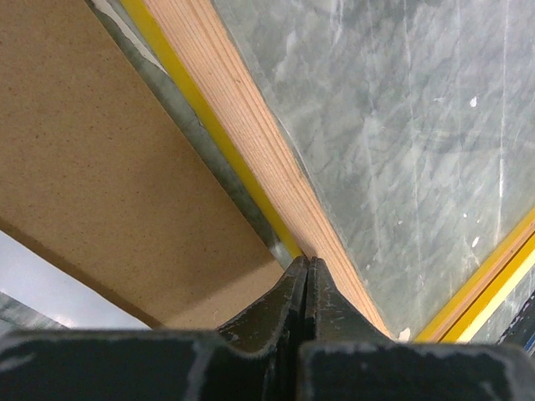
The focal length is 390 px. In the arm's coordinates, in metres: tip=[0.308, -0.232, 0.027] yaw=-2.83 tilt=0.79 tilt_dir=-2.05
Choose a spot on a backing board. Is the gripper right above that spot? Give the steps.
Backing board: pixel (62, 153)
Where the gripper would land: (290, 250)
Offset right in the picture ≈ -0.071 m
Offset up in the picture ≈ 0.048 m
Picture right, in the arm's axes = (cos(yaw), sin(yaw)) = (cos(-2.83), sin(-2.83)) = (-0.952, -0.307)
Picture up, in the arm's axes = (-sin(yaw), cos(yaw)) = (0.307, -0.952)
Move = offset right · picture right + offset up · picture up = -0.071 · (-0.952, -0.307) + 0.048 · (0.307, -0.952) = (0.082, -0.024) m
Target = tip + move = (0.308, -0.232) + (0.082, -0.024) = (0.390, -0.256) m
Length of the move = √(0.082² + (-0.024)²) = 0.085 m
Lined up (within 0.02 m)? 0.085 ≥ 0.02, so no
